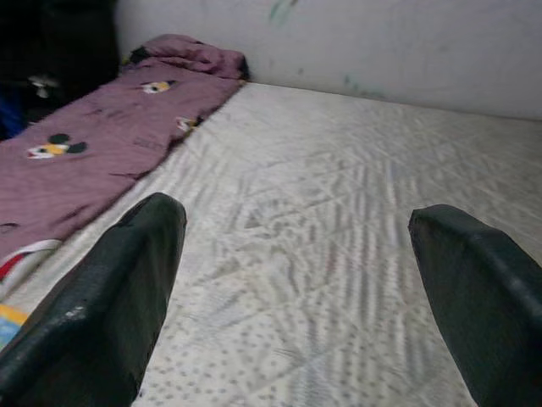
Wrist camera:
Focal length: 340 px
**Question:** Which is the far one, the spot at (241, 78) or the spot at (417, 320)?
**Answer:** The spot at (241, 78)

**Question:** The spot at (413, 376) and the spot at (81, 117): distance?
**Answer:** 1.057 meters

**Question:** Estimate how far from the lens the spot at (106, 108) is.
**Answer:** 1.060 meters

